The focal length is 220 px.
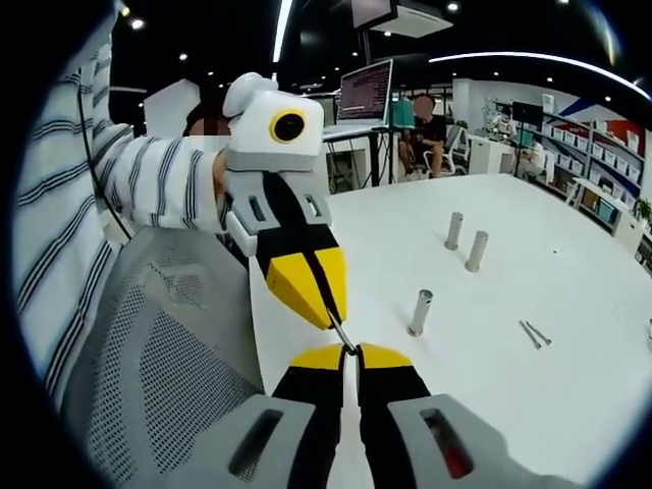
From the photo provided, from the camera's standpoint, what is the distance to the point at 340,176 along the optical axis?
2398 millimetres

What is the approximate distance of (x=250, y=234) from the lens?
0.123 m

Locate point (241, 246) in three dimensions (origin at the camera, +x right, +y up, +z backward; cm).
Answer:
(-6.2, 0.2, -12.6)

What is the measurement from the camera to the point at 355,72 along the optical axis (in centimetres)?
64.1

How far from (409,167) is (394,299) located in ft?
7.297

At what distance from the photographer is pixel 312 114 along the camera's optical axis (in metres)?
0.132

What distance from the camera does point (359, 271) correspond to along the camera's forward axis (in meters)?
0.322

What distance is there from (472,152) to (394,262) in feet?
11.072

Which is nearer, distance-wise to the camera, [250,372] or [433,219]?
[250,372]

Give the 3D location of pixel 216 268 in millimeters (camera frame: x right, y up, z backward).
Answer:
(-176, -28, -272)

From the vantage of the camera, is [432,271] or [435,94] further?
[435,94]

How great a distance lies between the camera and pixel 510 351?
173mm

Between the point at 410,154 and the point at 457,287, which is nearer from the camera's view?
the point at 457,287

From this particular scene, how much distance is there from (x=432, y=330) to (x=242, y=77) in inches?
12.18

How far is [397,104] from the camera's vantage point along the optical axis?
1512mm

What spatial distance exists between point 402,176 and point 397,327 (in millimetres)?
2283

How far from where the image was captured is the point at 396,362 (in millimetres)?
83

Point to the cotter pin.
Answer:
(341, 332)
